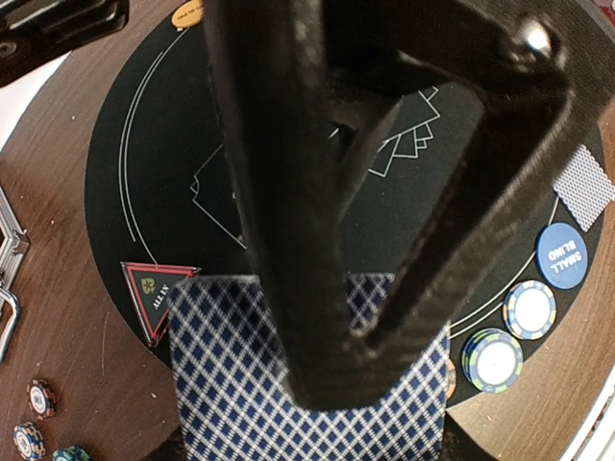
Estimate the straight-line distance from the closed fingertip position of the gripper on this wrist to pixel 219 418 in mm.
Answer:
42

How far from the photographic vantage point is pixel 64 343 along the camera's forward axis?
22.3 cm

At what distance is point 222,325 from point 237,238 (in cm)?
16.2

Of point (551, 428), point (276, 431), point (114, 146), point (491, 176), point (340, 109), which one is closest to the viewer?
point (491, 176)

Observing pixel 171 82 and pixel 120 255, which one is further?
pixel 171 82

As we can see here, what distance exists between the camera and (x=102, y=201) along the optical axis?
0.243m

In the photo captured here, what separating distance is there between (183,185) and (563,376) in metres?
0.323

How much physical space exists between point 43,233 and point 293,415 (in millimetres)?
332

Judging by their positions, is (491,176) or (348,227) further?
(348,227)

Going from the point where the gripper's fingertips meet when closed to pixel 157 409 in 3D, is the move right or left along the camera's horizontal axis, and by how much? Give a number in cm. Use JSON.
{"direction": "left", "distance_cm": 12.2}

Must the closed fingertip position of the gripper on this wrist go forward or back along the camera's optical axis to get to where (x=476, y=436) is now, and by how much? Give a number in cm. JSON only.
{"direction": "forward", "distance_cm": 8.2}

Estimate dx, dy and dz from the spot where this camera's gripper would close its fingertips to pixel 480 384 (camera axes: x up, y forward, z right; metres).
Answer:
(-0.038, 0.079, 0.103)

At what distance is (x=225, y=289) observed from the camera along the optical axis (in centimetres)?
6.4

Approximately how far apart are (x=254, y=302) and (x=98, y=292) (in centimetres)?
23.7

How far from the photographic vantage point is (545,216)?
198 millimetres

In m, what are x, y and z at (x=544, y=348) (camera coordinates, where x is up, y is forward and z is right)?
(-0.077, 0.181, 0.162)

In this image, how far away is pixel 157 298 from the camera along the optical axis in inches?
8.38

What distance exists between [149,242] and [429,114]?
0.773 feet

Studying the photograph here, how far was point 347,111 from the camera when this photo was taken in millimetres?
102

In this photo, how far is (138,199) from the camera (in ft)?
0.780

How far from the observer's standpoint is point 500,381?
17.1 cm

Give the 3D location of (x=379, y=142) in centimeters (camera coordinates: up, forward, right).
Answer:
(3.4, 10.8, 2.2)

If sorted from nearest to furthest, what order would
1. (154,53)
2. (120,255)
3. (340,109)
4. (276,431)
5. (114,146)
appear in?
(276,431)
(340,109)
(120,255)
(114,146)
(154,53)

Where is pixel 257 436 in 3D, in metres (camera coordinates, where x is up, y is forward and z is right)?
(-0.044, 0.062, -0.013)

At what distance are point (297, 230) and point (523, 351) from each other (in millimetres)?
218

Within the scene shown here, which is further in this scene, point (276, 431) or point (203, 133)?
point (203, 133)

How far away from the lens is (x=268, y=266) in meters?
0.036
